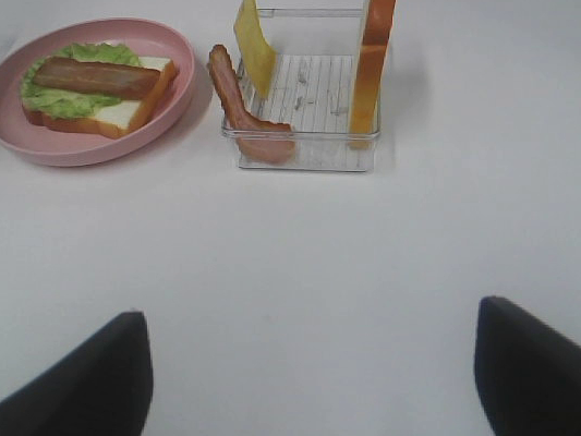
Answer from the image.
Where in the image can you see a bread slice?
column 375, row 50
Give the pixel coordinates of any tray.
column 304, row 89
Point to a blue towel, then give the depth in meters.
There isn't a blue towel in this view.
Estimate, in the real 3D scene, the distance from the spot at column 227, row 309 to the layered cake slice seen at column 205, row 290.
There isn't a layered cake slice in this view.
